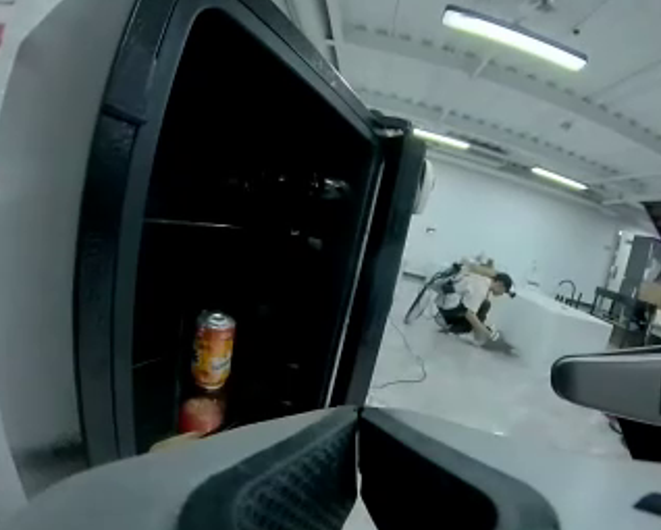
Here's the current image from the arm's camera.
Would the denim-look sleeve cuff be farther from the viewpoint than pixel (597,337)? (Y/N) Not in frame
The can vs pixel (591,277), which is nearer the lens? can
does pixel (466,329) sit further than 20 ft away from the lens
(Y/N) N
